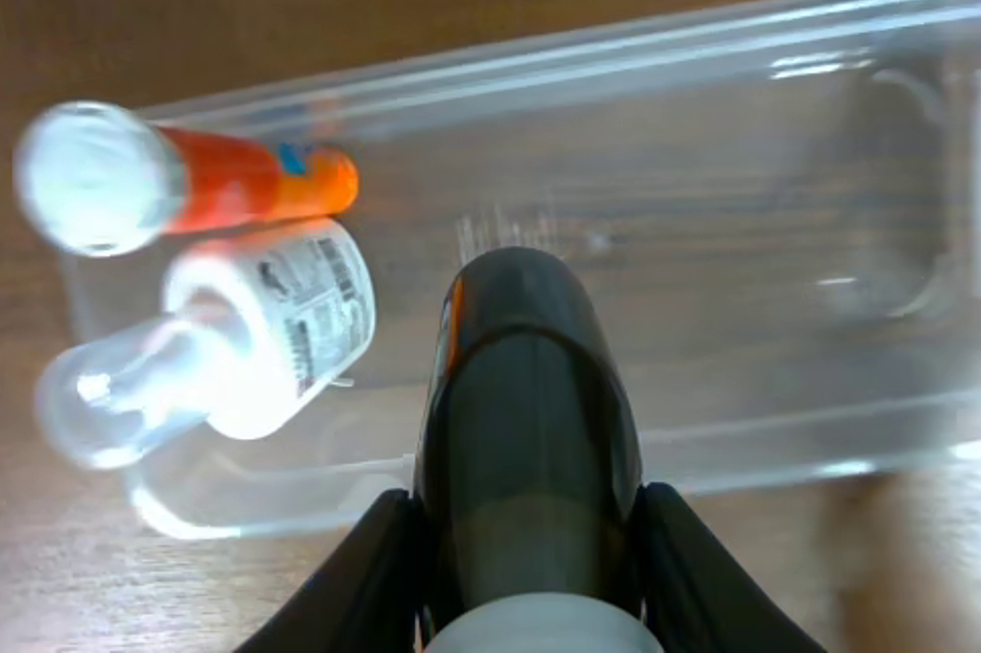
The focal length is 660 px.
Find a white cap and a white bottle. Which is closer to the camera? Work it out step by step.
White cap: pixel (96, 163), depth ≈ 14.4 cm
White bottle: pixel (259, 330), depth ≈ 19.6 cm
Compare the depths: 14.4 < 19.6
Answer: white cap
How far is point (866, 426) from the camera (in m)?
0.293
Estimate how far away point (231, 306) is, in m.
0.193
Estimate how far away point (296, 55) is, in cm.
27.7
